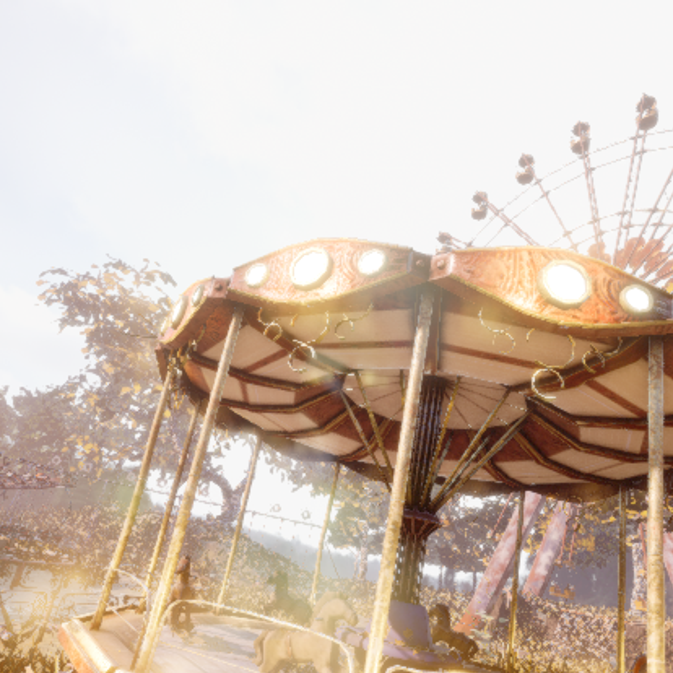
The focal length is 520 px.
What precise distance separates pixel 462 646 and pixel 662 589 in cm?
610

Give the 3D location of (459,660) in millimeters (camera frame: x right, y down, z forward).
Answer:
(1521, 4028, 6020)

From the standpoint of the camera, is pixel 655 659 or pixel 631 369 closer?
pixel 655 659

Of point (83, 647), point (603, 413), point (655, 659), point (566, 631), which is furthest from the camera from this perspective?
point (566, 631)

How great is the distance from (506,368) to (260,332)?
2.55 metres

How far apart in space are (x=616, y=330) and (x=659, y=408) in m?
0.71

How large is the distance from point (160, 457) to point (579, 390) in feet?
198

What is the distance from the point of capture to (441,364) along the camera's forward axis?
562 cm

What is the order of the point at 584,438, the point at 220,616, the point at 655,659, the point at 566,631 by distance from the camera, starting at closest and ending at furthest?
the point at 655,659, the point at 584,438, the point at 220,616, the point at 566,631

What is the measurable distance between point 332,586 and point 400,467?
2228 inches

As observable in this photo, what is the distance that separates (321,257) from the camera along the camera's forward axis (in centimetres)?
458

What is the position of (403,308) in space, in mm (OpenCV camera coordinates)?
(589, -219, 4705)

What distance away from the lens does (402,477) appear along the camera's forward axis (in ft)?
12.1

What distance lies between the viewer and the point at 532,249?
4284mm

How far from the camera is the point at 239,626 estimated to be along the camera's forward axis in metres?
8.40

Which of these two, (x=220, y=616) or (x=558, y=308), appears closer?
(x=558, y=308)

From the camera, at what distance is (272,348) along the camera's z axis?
6.00 metres

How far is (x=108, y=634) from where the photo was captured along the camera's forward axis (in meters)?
5.14

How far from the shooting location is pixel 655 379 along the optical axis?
4.23m

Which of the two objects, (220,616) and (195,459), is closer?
(195,459)

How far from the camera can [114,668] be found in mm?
3704

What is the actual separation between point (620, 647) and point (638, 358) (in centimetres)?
554

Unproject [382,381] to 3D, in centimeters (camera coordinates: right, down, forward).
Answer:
(69, 73, 791)
